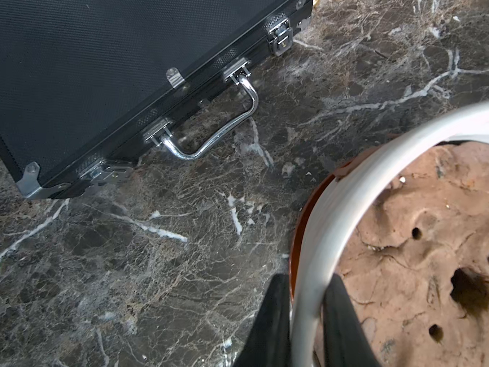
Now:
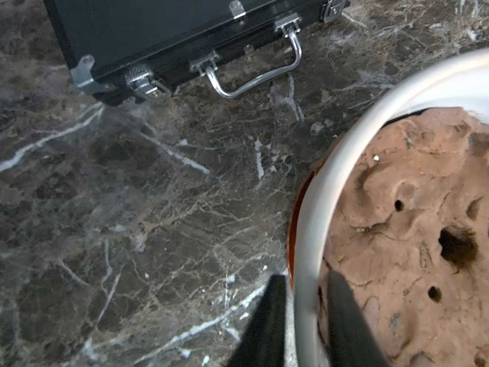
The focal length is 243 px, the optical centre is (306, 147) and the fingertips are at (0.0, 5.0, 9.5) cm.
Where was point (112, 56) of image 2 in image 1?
[57, 157]
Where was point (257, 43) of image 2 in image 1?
[211, 95]
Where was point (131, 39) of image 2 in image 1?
[73, 135]
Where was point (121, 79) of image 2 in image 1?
[73, 175]
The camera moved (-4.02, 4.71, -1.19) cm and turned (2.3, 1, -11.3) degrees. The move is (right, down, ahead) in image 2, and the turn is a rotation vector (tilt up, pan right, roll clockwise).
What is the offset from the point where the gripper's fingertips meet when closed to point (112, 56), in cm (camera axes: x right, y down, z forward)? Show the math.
Same point in image 1: (57, 157)
Lens distortion: small
With the camera's turn undone = (57, 157) rotated by (-2.3, -1, 11.3) degrees = (51, 117)
Disparity in x = 51 - 112 = -61 px
Pixels from centre = 51 - 306 = -255 px
Depth = (focal length * move right - pixels from centre * move ahead) / disparity = (243 * (-4.02) - (-255) * (-1.19)) / (-61) = (-976.86 - 303.45) / (-61) = -1280.31 / (-61) = 21.0 cm
Right of the camera ≈ -16.7 cm
Down from the camera ≈ -7.4 cm
From the fingertips = (right, down, depth) - fingertips = (-16.7, -7.4, 21.0) - (0.0, 5.0, 9.5) = (-16.7, -12.4, 11.5) cm
Between the fingers? no
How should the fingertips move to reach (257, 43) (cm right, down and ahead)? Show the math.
Same point in image 1: (211, 95)
Lens distortion: small, but non-square pixels can throw off triangulation
Depth by eye ≈ 26.7 cm
Right of the camera ≈ -5.3 cm
Down from the camera ≈ -10.6 cm
From the fingertips = (right, down, depth) - fingertips = (-5.3, -10.6, 26.7) - (0.0, 5.0, 9.5) = (-5.3, -15.6, 17.2) cm
Between the fingers? no
